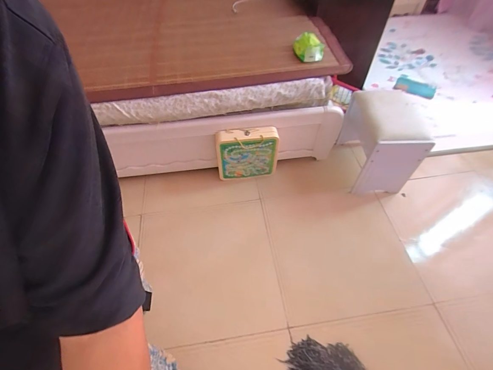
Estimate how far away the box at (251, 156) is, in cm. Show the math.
Endpoints: (216, 153), (277, 153)
Physical size ≈ 33.1 cm
Apparent size = 277 - 216 = 61 px
Focal length ≈ 260 px
Depth = focal length * physical size / apparent size = 260 * 33.1 / 61 = 141.1 cm
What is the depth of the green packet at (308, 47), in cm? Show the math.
Endpoints: (292, 47), (324, 47)
Physical size ≈ 16.6 cm
Apparent size = 324 - 292 = 32 px
Depth = focal length * physical size / apparent size = 260 * 16.6 / 32 = 134.9 cm
